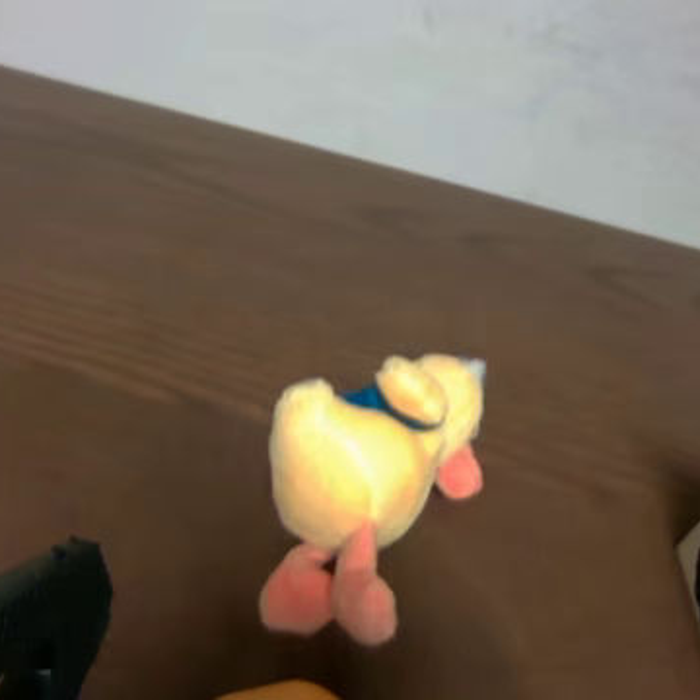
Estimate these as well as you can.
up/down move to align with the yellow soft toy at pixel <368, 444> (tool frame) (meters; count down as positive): 0.067
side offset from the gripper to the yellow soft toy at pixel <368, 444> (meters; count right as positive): -0.011
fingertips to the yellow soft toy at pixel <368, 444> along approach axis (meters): 0.131
